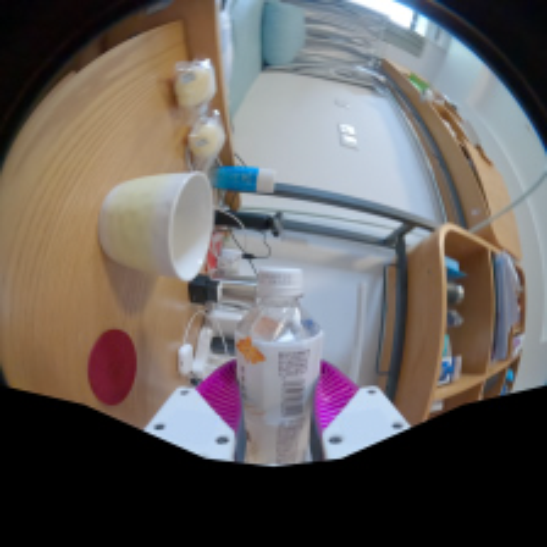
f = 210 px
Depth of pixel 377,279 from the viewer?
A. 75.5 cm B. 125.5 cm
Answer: A. 75.5 cm
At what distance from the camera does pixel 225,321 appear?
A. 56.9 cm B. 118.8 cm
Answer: A. 56.9 cm
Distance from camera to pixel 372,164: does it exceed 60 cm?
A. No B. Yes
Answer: B. Yes
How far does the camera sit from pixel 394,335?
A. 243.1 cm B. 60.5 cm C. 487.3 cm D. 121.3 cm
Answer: B. 60.5 cm
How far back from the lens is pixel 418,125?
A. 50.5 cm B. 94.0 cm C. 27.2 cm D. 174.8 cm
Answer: B. 94.0 cm
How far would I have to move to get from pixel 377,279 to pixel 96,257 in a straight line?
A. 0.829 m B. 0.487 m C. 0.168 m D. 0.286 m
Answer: A. 0.829 m
